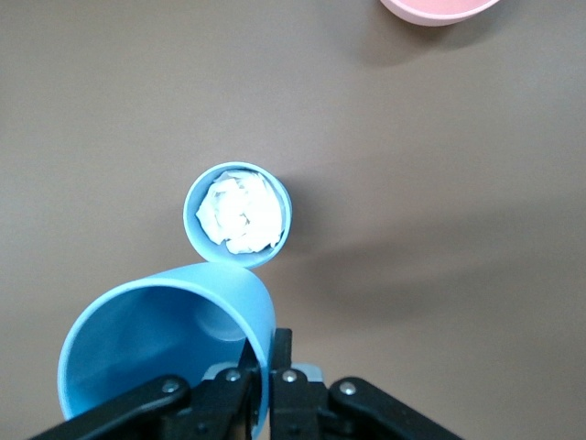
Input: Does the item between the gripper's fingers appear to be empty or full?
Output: The item between the gripper's fingers appears to be empty.
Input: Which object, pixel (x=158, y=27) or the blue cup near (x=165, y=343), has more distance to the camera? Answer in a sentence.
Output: Given pixel (x=158, y=27) and the blue cup near (x=165, y=343), the farther one from the lens is pixel (x=158, y=27).
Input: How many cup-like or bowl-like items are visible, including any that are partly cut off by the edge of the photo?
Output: Three
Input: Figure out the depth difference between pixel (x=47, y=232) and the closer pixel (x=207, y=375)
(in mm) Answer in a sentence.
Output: The difference in camera distance, pixel (x=47, y=232) minus pixel (x=207, y=375), is 252mm.
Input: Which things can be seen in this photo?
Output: The photo shows a large blue cup, a smaller blue cup holding crumpled white material, part of a pink cup or bowl, and a black gripper, all over a plain grey-brown surface.
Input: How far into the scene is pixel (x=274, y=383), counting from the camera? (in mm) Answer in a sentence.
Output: The depth of pixel (x=274, y=383) is 113mm.
